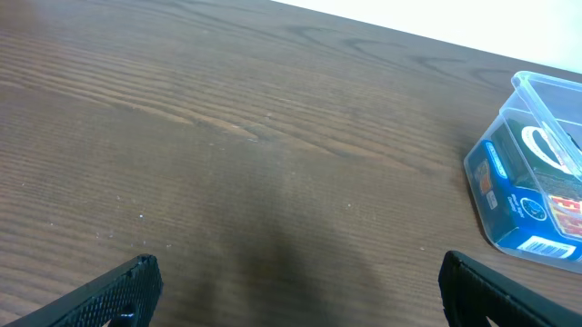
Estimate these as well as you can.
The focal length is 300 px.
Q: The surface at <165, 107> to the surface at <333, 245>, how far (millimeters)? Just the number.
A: 202
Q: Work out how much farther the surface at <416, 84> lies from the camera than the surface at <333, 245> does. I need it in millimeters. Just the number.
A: 181
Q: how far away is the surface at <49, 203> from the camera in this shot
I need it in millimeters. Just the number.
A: 202
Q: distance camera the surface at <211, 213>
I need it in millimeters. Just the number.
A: 219
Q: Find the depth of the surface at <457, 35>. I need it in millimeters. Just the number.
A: 504
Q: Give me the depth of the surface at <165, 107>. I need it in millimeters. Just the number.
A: 285
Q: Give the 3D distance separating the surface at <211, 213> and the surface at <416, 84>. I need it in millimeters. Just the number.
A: 325
